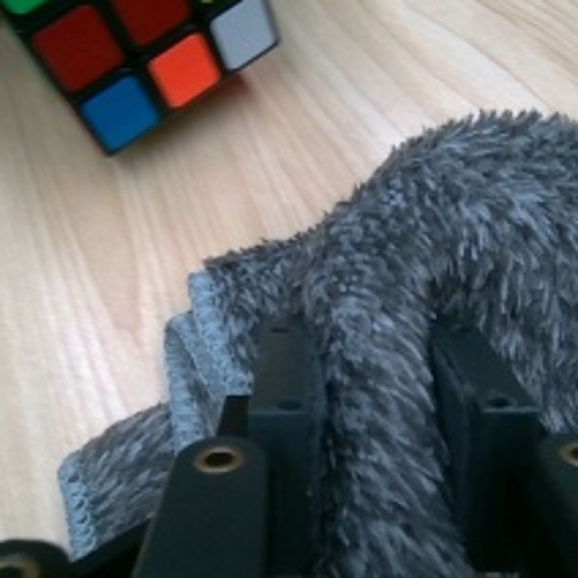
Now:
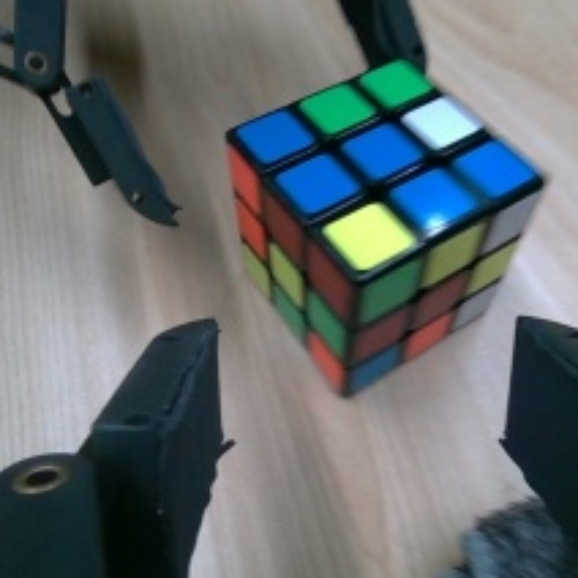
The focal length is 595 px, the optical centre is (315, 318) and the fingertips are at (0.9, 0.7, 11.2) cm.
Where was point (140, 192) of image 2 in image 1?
out of view
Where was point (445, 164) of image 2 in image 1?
out of view
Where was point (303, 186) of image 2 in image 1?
out of view
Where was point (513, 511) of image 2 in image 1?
[244, 250]
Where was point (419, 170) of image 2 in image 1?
out of view
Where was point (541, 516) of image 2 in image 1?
[269, 254]
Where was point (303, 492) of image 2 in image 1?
[57, 277]
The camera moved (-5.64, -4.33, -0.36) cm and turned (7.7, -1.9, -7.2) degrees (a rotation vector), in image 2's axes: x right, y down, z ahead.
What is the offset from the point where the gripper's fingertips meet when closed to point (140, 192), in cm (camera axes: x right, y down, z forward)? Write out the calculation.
In image 1: out of view, so can't triangulate
Estimated depth ≈ 14.6 cm
Right of the camera = (x − centre x) × depth / focal length = (140 − 315) × 14.6 / 595 = -4.3 cm
Down from the camera = (y − centre y) × depth / focal length = (192 − 318) × 14.6 / 595 = -3.1 cm
Offset = (right, down, depth) − fingertips = (-4.3, -3.1, 14.6) − (0.9, 0.7, 11.2) = (-5.2, -3.8, 3.4) cm
Between the fingers? no
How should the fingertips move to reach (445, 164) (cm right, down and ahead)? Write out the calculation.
In image 1: out of view, so can't triangulate
Estimated depth ≈ 13.9 cm
Right of the camera = (x − centre x) × depth / focal length = (445 − 315) × 13.9 / 595 = 3.0 cm
Down from the camera = (y − centre y) × depth / focal length = (164 − 318) × 13.9 / 595 = -3.6 cm
Offset = (right, down, depth) − fingertips = (3.0, -3.6, 13.9) − (0.9, 0.7, 11.2) = (2.1, -4.3, 2.7) cm
Between the fingers? no
